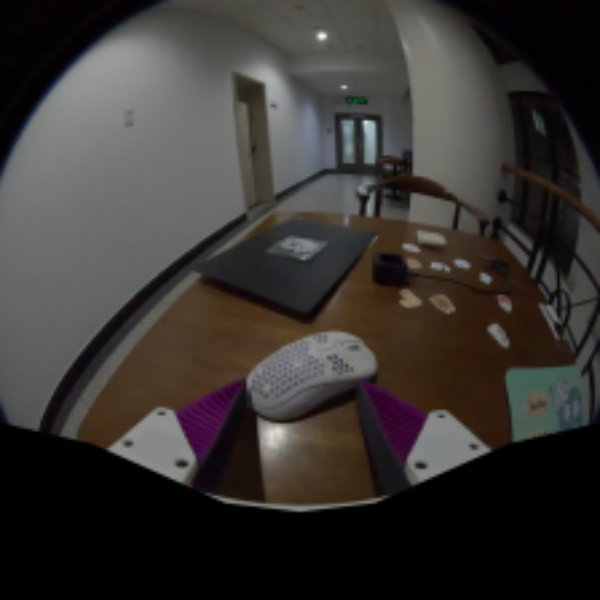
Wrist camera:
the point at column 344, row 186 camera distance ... 4633 mm
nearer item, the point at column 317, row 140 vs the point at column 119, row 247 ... The point at column 119, row 247
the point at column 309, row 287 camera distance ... 318 mm
